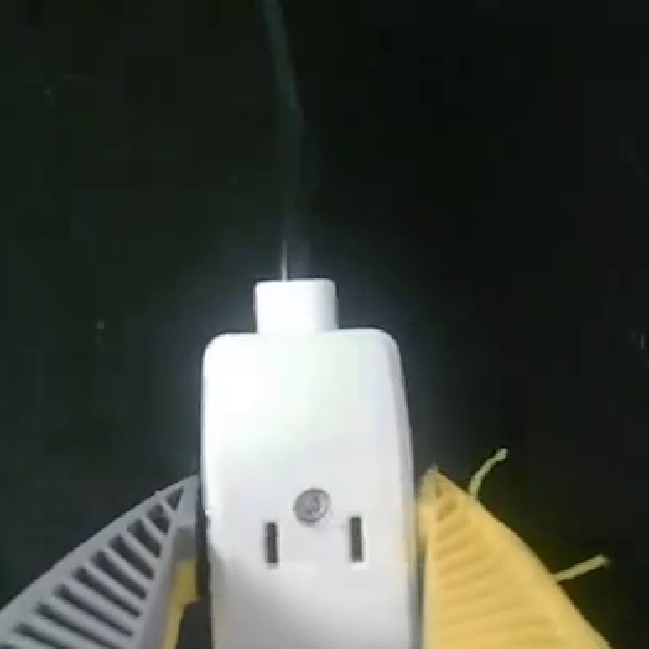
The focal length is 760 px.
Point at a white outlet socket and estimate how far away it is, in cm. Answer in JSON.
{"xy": [309, 404], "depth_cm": 11.9}
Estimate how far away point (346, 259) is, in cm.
16.3
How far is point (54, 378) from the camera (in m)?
0.162
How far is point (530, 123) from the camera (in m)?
0.165
